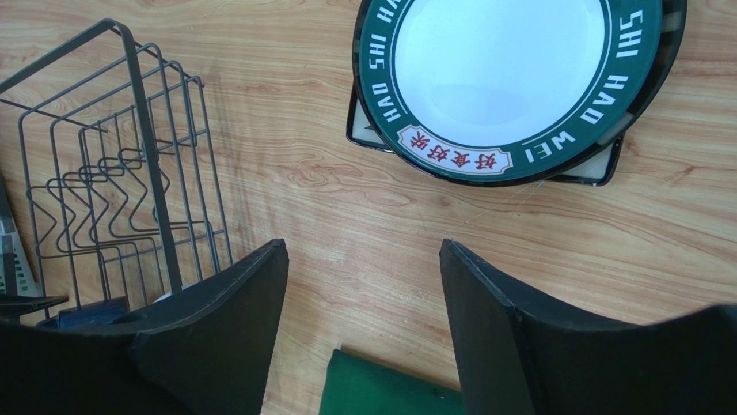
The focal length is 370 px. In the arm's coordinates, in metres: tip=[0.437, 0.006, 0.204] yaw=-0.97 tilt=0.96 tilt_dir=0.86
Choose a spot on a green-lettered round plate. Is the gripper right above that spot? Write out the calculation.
Green-lettered round plate: at (506, 78)
Going straight down, the gripper lands at: (439, 232)
Error right in the image ≈ 0.057 m
Error up in the image ≈ 0.117 m
Image right, in the arm's axes = (cos(yaw), sin(yaw)) = (cos(-0.97), sin(-0.97)) = (0.565, -0.825)
Image up, in the arm's axes = (-sin(yaw), cos(yaw)) = (0.825, 0.565)
Move = error right · image right + error up · image up = 0.057 · (0.565, -0.825) + 0.117 · (0.825, 0.565) = (0.129, 0.019) m
Goal = tip + move = (0.437, 0.006) + (0.129, 0.019) = (0.566, 0.025) m
Distance to move = √(0.129² + 0.019²) = 0.130 m
Lined up (within 0.02 m)? 0.130 ≥ 0.02, so no
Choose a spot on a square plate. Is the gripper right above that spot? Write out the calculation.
Square plate: at (596, 170)
Going straight down, the gripper lands at: (439, 232)
Error right in the image ≈ 0.116 m
Error up in the image ≈ 0.045 m
Image right, in the arm's axes = (cos(yaw), sin(yaw)) = (cos(-0.97), sin(-0.97)) = (0.565, -0.825)
Image up, in the arm's axes = (-sin(yaw), cos(yaw)) = (0.825, 0.565)
Move = error right · image right + error up · image up = 0.116 · (0.565, -0.825) + 0.045 · (0.825, 0.565) = (0.103, -0.070) m
Goal = tip + move = (0.437, 0.006) + (0.103, -0.070) = (0.540, -0.064) m
Distance to move = √(0.103² + (-0.070)²) = 0.125 m
Lined up (within 0.02 m)? 0.125 ≥ 0.02, so no
